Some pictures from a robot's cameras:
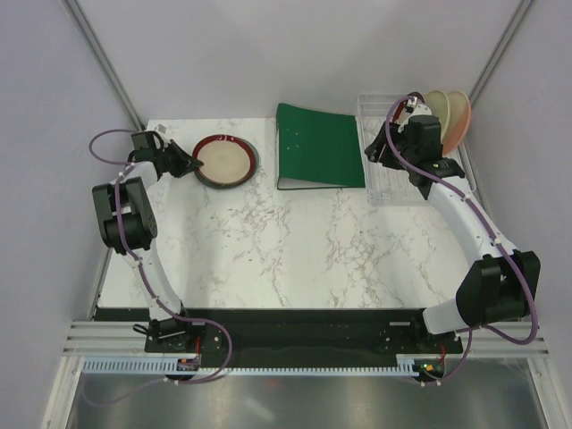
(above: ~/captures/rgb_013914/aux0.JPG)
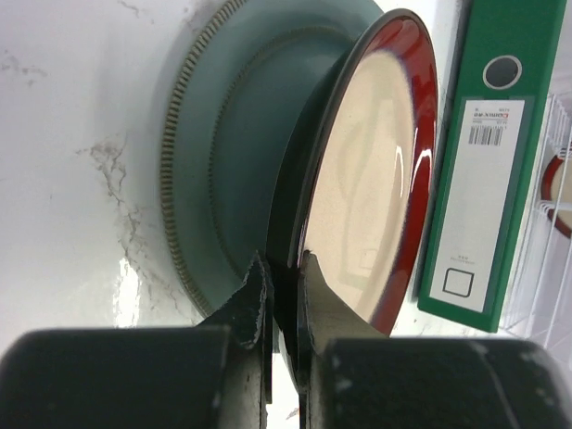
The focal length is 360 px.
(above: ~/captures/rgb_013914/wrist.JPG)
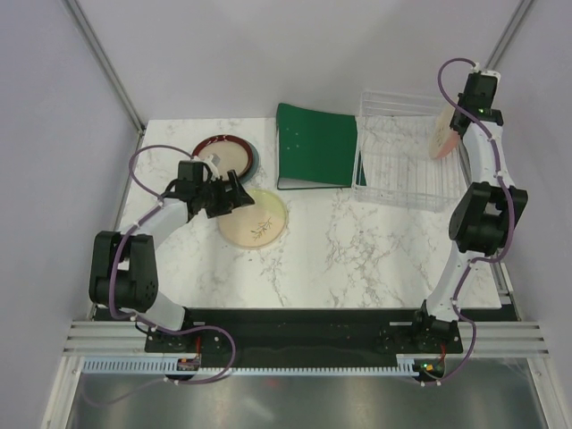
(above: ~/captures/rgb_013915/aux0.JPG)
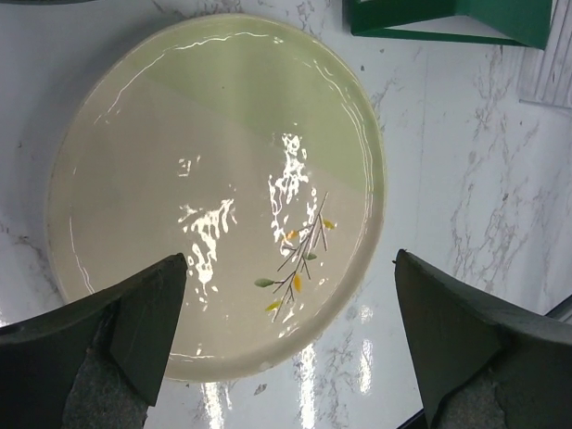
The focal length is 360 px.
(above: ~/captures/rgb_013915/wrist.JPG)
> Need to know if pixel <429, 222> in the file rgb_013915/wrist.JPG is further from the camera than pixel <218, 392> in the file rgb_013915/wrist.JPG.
Yes
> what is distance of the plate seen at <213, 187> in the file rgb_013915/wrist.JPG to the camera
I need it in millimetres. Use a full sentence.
From the lens, the plate seen at <213, 187> in the file rgb_013915/wrist.JPG is about 207 millimetres away.
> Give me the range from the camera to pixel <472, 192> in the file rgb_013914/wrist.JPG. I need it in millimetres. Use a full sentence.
The camera is separated from pixel <472, 192> in the file rgb_013914/wrist.JPG by 326 millimetres.
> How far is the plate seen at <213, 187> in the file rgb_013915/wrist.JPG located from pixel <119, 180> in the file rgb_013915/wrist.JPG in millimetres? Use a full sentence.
The 3D distance between the plate seen at <213, 187> in the file rgb_013915/wrist.JPG and pixel <119, 180> in the file rgb_013915/wrist.JPG comes to 49 millimetres.
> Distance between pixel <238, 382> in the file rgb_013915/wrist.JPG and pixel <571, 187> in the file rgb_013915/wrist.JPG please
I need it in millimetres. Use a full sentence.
Going straight from pixel <238, 382> in the file rgb_013915/wrist.JPG to pixel <571, 187> in the file rgb_013915/wrist.JPG covers 547 millimetres.
